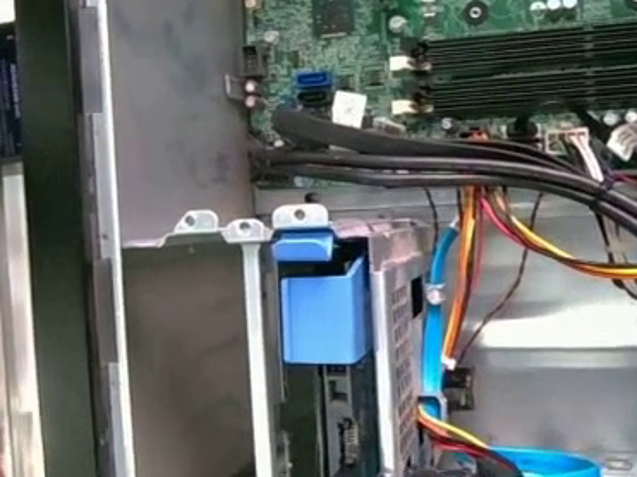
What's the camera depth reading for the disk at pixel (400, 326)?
It's 23.1 cm away.
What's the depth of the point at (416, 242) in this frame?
Somewhere near 27.5 cm.
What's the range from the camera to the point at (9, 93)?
Looks like 41.2 cm.
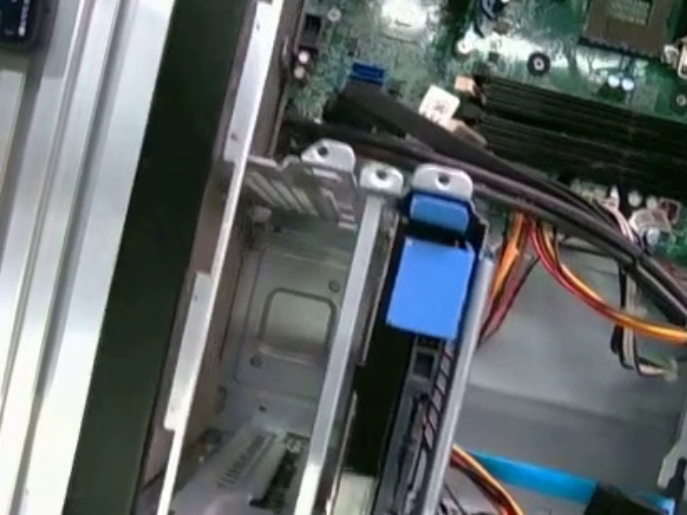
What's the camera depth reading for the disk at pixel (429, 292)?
It's 19.3 cm away.
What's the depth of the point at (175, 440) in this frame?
Somewhere near 18.4 cm.
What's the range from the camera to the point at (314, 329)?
Looks like 34.9 cm.
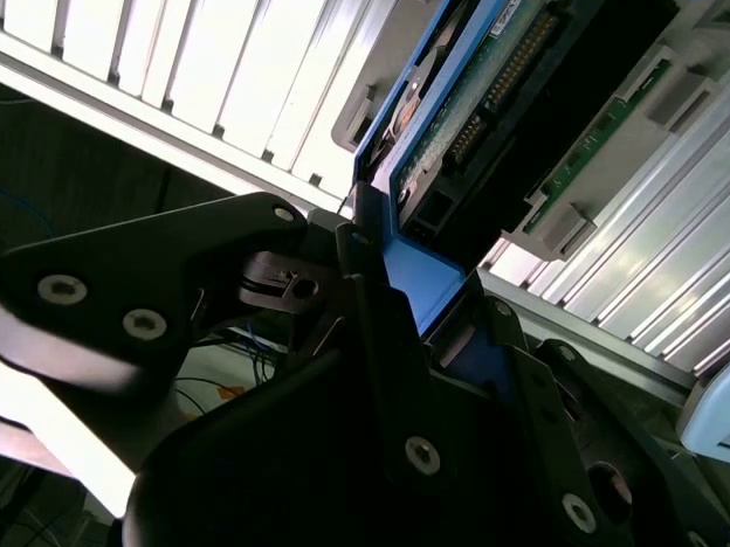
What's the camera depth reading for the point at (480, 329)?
It's 11.6 cm away.
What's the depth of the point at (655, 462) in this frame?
Somewhere near 8.9 cm.
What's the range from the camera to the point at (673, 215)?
Looks like 35.6 cm.
